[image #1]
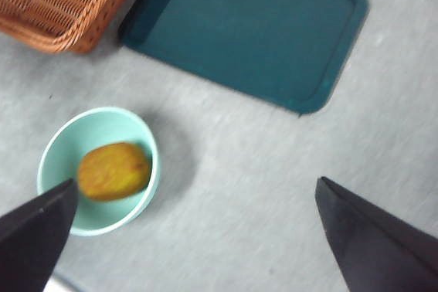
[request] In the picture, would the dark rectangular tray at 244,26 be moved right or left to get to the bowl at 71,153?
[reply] Left.
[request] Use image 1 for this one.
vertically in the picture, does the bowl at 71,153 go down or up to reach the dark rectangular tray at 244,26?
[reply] Up.
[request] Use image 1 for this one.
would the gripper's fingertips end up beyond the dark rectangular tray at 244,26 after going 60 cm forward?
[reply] Yep.
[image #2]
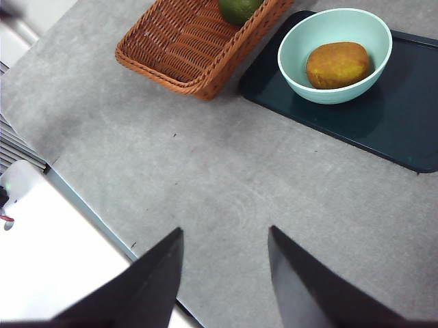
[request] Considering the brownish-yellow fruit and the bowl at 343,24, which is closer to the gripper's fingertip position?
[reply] The brownish-yellow fruit.
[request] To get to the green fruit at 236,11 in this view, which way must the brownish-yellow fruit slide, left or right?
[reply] Left.
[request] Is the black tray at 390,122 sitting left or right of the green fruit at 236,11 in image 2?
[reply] Right.
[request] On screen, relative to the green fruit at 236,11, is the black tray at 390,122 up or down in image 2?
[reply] Down.
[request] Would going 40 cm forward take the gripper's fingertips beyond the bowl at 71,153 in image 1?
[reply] Yep.
